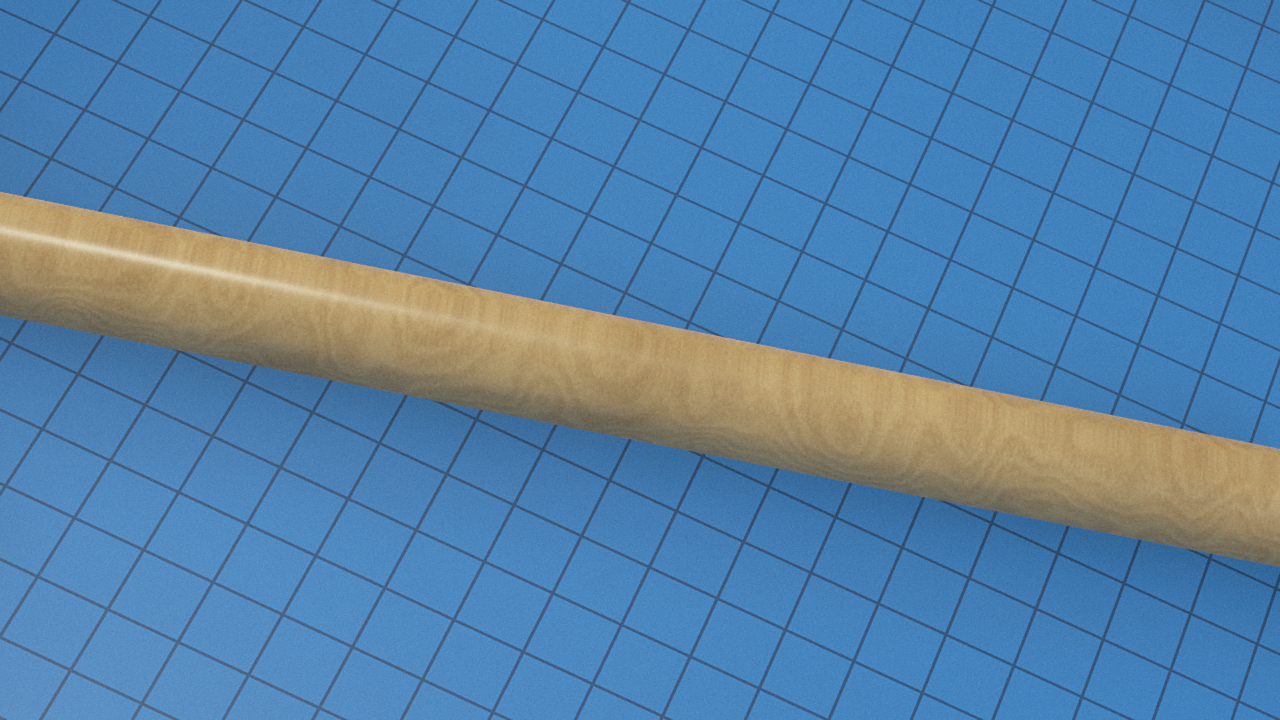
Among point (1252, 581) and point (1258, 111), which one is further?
point (1258, 111)

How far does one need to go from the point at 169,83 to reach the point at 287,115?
2.7 cm

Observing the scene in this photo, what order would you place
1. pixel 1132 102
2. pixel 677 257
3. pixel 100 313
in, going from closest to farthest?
1. pixel 100 313
2. pixel 677 257
3. pixel 1132 102

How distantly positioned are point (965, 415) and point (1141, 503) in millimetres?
41

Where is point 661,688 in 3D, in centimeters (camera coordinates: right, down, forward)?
(0.4, 6.6, 64.6)

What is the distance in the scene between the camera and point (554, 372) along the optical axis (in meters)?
0.657

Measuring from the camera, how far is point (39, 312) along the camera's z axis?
65.1cm

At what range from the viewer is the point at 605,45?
73.7cm

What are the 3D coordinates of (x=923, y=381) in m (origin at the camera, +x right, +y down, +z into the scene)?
(0.059, 0.004, 0.672)

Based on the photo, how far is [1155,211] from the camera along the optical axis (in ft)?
2.434

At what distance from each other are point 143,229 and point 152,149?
46 mm

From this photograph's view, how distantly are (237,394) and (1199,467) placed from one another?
0.200 m

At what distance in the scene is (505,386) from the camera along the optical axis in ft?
2.157

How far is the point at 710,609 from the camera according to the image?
2.162ft

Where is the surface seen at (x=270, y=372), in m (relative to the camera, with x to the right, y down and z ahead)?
(-0.077, 0.003, 0.670)

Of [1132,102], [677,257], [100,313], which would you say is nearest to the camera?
[100,313]

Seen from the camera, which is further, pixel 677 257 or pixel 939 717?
pixel 677 257

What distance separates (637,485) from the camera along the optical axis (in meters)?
0.672

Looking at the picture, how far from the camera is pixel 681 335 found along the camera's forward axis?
66.6 cm

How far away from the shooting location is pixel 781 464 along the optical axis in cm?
67.0

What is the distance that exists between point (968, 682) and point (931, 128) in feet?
0.474

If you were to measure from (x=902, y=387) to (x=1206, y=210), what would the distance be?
11.6 centimetres
